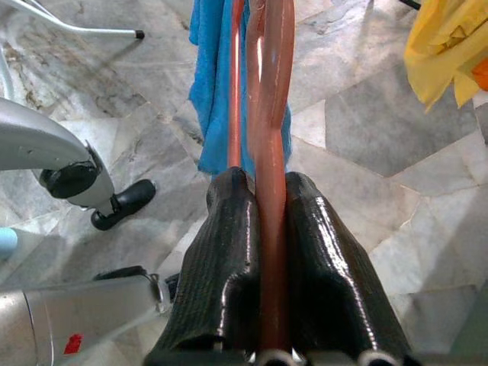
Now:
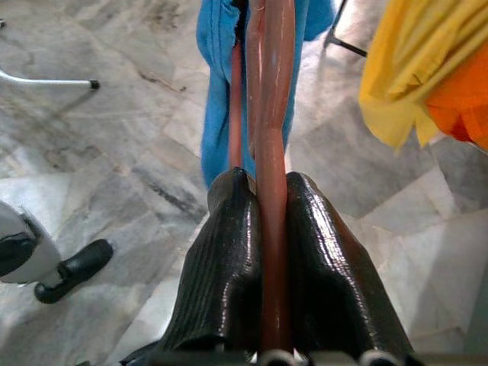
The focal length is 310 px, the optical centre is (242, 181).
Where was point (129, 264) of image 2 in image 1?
[169, 203]
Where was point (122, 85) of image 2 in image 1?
[165, 36]
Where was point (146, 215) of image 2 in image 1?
[185, 161]
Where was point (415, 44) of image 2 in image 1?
out of view
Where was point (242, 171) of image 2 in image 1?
on the gripper
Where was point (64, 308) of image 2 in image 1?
[115, 235]
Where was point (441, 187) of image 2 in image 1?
[479, 151]
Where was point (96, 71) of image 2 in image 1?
[141, 20]
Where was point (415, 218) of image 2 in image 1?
[446, 180]
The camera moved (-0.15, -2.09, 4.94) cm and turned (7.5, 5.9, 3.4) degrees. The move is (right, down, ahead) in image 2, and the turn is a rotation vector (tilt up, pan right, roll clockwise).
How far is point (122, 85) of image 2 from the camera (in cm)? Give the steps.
Same point in image 1: (165, 36)
Lens distortion: small
Corrected for the turn = (165, 36) rotated by (-7.5, -5.9, -3.4) degrees = (128, 85)
Disparity in x = 128 - 122 = 6 px, too small to triangulate
Estimated depth ≈ 98.3 cm
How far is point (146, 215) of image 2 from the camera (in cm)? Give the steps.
Same point in image 1: (185, 161)
Lens distortion: small
Corrected for the turn = (185, 161) rotated by (-7.5, -5.9, -3.4) degrees = (151, 206)
Disparity in y = 206 - 215 = -9 px, too small to triangulate
Estimated depth ≈ 80.0 cm
